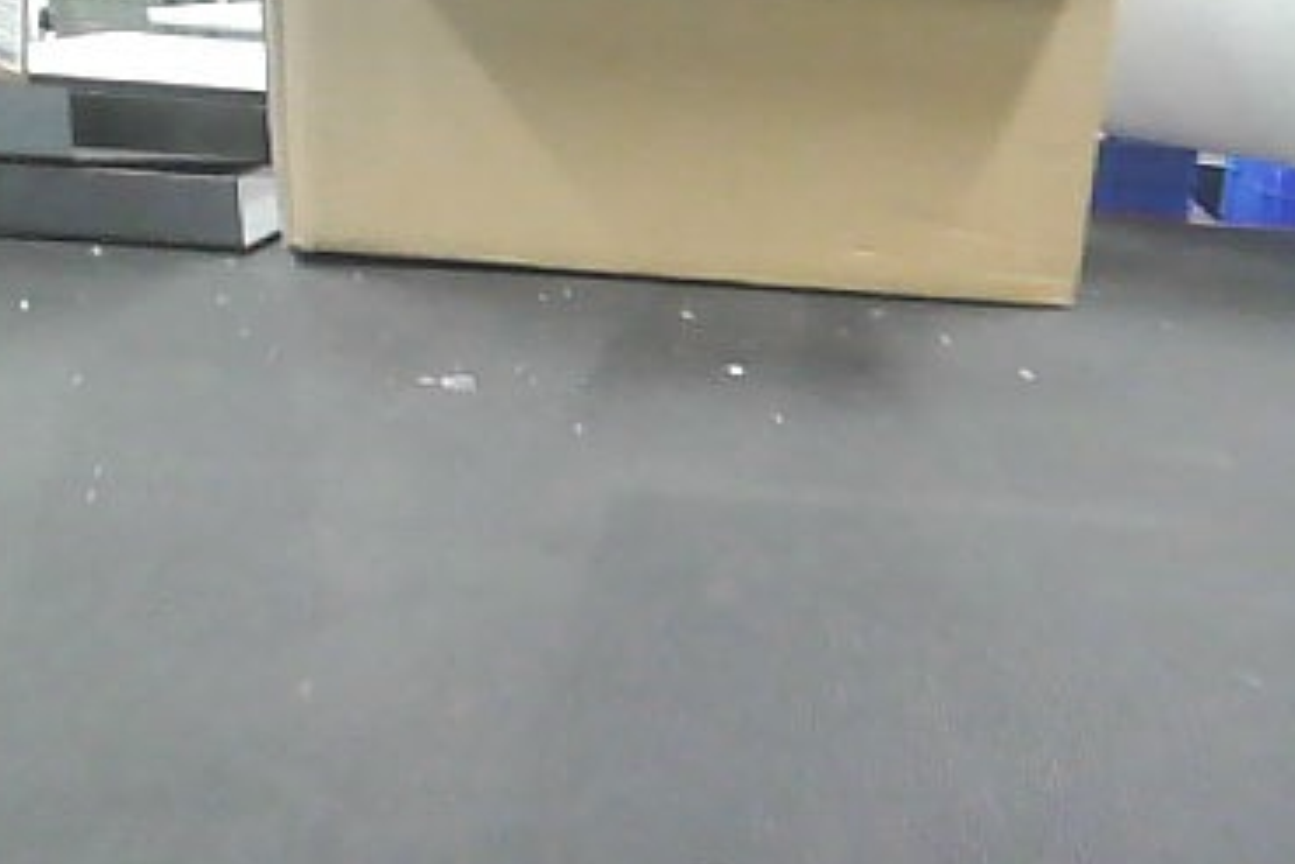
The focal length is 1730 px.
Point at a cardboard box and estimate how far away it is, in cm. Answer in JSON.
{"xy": [813, 75], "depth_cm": 92.7}
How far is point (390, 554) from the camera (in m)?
0.555
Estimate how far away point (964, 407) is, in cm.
78.0
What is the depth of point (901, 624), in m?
0.535
